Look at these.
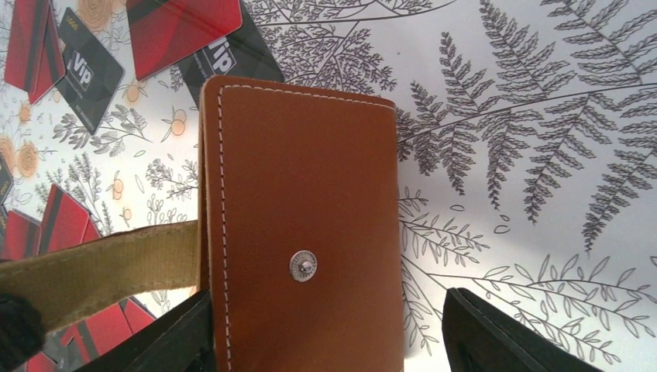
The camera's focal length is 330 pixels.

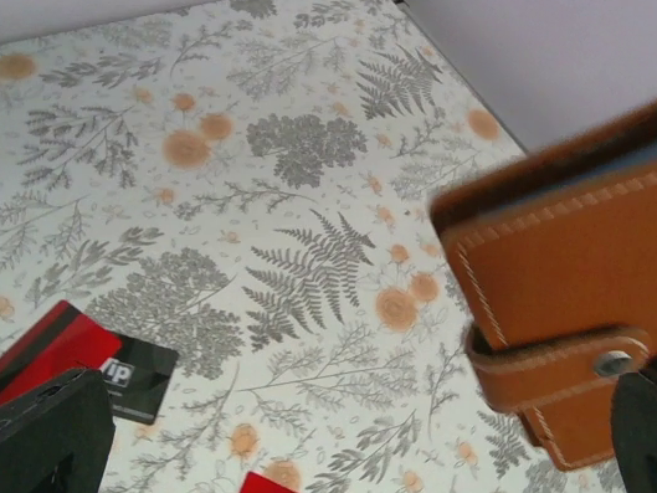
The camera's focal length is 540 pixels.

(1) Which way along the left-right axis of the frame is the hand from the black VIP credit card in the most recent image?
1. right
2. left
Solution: 1
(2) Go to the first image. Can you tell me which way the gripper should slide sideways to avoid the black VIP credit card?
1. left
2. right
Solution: 2
